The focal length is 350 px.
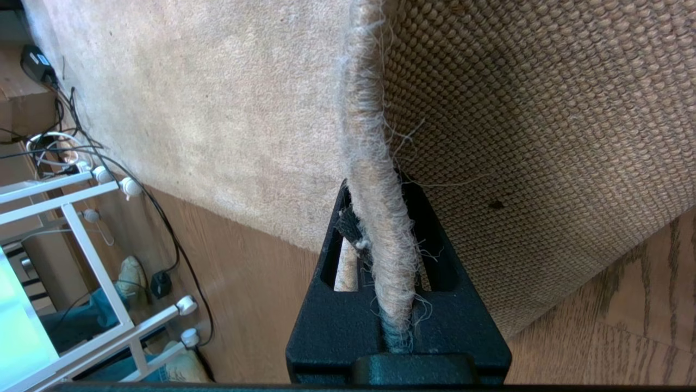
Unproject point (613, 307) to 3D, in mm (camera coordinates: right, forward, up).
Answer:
(208, 272, -81)

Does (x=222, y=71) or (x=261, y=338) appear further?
(x=261, y=338)

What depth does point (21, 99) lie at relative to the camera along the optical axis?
108.3 cm

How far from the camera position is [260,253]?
0.596 meters

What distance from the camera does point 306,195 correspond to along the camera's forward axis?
0.442 m

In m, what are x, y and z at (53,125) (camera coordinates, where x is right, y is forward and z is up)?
(-1.082, 1.255, 0.290)

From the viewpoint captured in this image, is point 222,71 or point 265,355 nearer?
point 222,71

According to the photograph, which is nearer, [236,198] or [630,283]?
[630,283]

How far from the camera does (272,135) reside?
445mm

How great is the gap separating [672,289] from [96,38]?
3.272 feet

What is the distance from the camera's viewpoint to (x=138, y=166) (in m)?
0.840

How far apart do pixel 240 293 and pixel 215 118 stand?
14.44 inches

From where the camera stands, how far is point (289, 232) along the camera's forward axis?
497mm

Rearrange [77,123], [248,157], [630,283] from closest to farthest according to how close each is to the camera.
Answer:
[630,283] → [248,157] → [77,123]

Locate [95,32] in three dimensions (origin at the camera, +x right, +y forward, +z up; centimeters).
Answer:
(-53.4, 72.2, 36.3)

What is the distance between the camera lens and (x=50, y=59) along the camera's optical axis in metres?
1.035

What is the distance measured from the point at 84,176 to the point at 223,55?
2.936ft

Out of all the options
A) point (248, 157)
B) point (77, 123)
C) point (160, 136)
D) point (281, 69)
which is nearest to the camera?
point (281, 69)

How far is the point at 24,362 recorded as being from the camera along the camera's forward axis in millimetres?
813

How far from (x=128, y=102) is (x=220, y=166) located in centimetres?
35.5

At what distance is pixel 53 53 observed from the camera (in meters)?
0.997

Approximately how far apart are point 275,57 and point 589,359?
0.424 m

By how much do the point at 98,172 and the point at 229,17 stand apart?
88.8 centimetres
